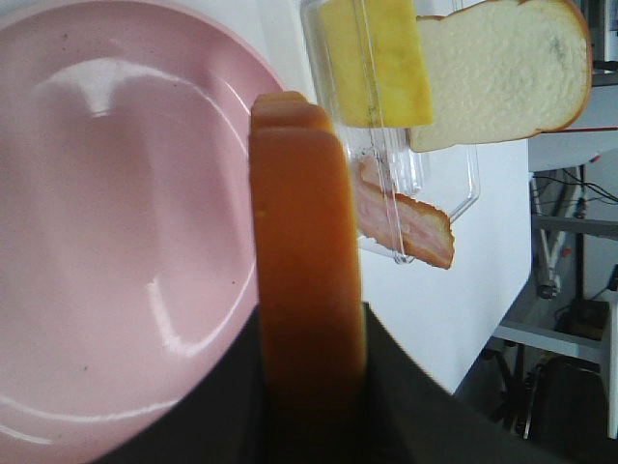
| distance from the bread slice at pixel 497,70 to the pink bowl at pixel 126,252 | 11.1 inches |
